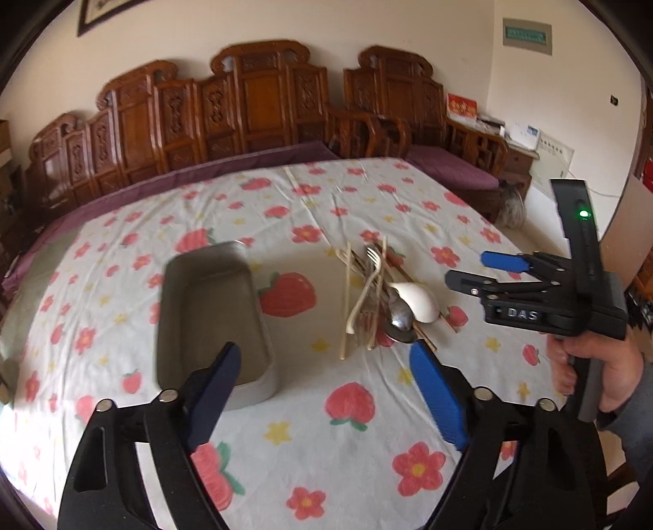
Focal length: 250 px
The distance between the lens and the carved wooden bench at column 260, row 110 is 1.04 m.
From the lens, the empty grey metal tray at column 212, row 310 is about 0.31 m away.
In the depth comparison of the fork at column 374, row 256 and the cloth-covered table at column 326, row 429, the closer one is the cloth-covered table.
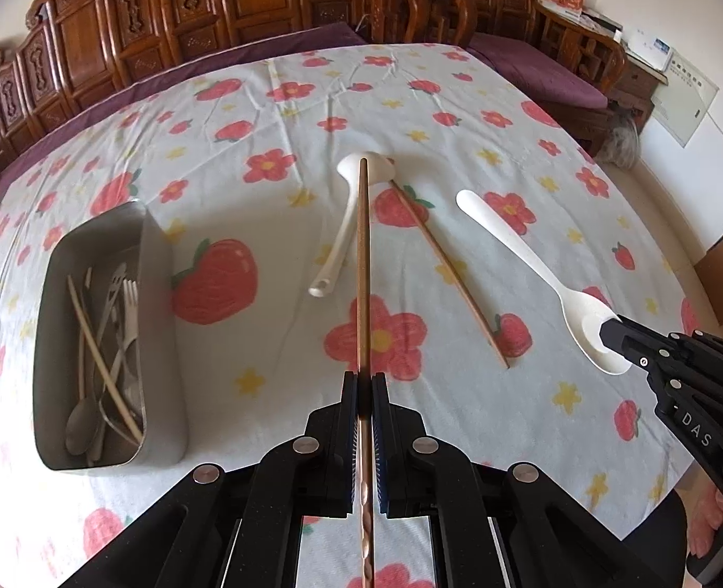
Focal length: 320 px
The distance between the lens and the bench at column 532, row 70 is 0.69 m.
From the lens, the ladle at column 345, row 229 is about 0.26 m away.
In the depth comparison of the spot at column 490, row 299 and the tin at column 156, row 344, the closer one is the tin at column 156, row 344.
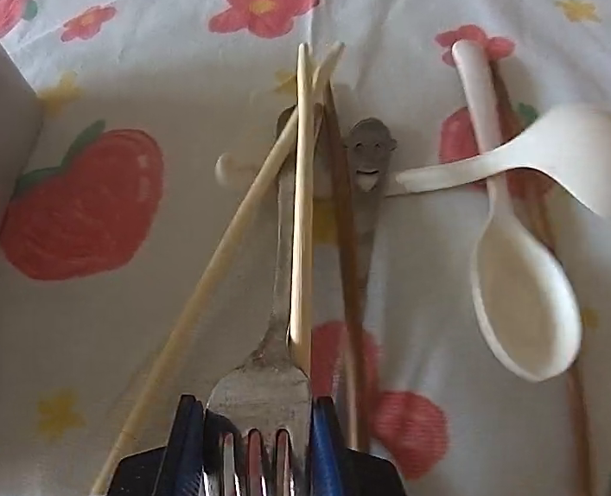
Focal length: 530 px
The distance between the lens and the metal fork at column 263, row 391 is 0.12 m.
From the lens, the spot at column 187, row 92 is about 0.23 m away.
In the depth comparison of the metal spoon at column 368, row 183 and the spot at column 29, row 441, the closer one is the spot at column 29, row 441.
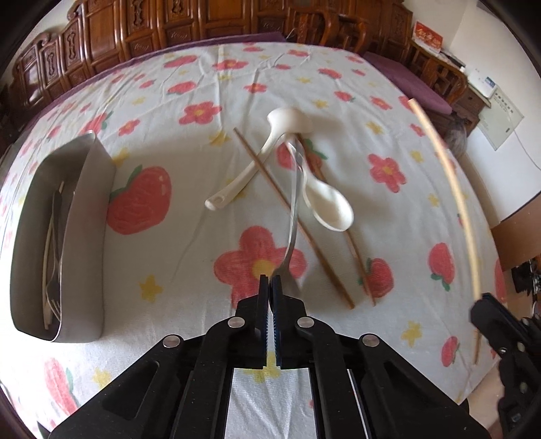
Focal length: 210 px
The distance between the lens and the metal spoon at column 293, row 216 is 0.18 m.
From the lens, the white spoon at column 328, row 203 is about 0.18 m away.
In the depth comparison of the white ladle at column 264, row 155 and the spot at column 214, row 260, the closer one is the spot at column 214, row 260.
